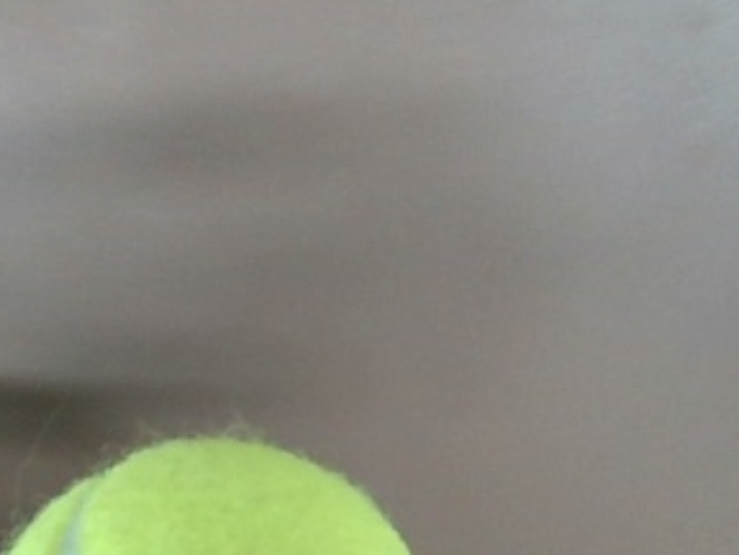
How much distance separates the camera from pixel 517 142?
1.238 feet

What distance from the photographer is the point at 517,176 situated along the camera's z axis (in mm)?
380

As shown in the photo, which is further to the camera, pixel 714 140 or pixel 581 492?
pixel 581 492

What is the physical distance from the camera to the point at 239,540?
0.12 m

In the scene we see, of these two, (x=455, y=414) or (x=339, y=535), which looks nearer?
(x=339, y=535)

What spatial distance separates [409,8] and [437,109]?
39 mm

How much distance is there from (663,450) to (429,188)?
0.446 ft

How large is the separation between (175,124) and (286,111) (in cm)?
4.5

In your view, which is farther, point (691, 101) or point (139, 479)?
point (691, 101)

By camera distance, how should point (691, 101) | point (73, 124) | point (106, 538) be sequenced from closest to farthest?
point (106, 538), point (691, 101), point (73, 124)

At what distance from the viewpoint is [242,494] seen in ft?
0.41

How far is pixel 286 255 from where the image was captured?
39.5 centimetres

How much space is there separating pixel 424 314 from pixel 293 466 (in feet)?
0.86

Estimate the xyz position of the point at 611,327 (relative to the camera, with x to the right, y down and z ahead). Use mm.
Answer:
(92, 19, 388)

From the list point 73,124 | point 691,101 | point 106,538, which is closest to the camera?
point 106,538

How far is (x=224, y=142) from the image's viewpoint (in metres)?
0.39

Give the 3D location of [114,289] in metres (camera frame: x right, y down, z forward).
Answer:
(-0.106, 0.005, 0.405)

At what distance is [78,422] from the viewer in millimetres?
419

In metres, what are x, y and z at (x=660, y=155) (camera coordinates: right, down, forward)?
(0.106, -0.045, 0.373)

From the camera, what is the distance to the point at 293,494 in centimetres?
12.8

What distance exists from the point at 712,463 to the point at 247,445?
300 mm

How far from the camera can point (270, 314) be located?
401 millimetres

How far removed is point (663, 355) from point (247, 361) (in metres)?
0.16
